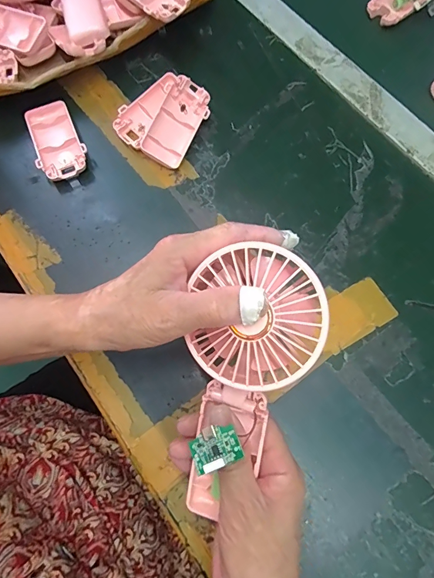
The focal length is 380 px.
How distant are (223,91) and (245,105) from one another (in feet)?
0.105

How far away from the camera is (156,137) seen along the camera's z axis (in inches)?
14.96

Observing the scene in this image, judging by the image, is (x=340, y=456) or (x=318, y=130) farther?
(x=318, y=130)

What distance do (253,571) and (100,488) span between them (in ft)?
0.561

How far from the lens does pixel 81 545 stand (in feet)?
0.909

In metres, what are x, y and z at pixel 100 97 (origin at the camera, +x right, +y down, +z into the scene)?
(-0.136, -0.226, 0.425)

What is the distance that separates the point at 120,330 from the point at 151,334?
0.72 inches

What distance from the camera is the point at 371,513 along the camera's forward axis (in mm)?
315

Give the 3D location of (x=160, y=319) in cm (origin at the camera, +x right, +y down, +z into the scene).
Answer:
(-3.2, 1.6, 21.1)

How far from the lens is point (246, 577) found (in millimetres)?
216

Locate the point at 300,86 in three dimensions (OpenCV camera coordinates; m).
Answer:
(0.097, -0.237, 0.424)

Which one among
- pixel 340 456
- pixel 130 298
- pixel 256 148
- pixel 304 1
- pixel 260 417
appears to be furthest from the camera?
pixel 304 1

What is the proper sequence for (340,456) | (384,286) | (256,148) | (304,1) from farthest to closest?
1. (304,1)
2. (256,148)
3. (384,286)
4. (340,456)

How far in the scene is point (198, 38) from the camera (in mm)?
446

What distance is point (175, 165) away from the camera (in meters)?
0.393

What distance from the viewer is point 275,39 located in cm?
43.8

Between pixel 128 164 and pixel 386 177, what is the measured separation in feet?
0.909

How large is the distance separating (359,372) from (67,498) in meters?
0.258

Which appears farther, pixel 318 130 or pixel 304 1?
pixel 304 1

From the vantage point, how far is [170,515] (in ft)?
1.028

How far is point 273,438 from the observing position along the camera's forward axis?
25.3cm

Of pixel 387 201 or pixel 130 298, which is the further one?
pixel 387 201

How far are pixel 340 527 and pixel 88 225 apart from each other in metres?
0.349
